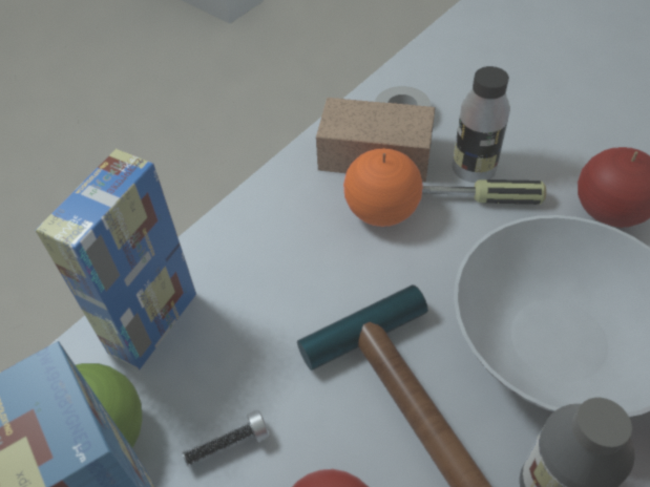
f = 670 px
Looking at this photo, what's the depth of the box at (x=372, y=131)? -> 25.7 inches
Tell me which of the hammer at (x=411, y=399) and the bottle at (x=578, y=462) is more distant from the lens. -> the hammer
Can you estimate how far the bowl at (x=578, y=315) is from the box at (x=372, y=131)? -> 9.8 inches
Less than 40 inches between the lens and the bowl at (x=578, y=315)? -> yes
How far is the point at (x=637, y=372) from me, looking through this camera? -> 20.8 inches
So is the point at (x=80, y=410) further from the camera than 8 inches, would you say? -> yes
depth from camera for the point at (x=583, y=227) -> 22.6 inches
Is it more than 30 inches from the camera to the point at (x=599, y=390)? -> no
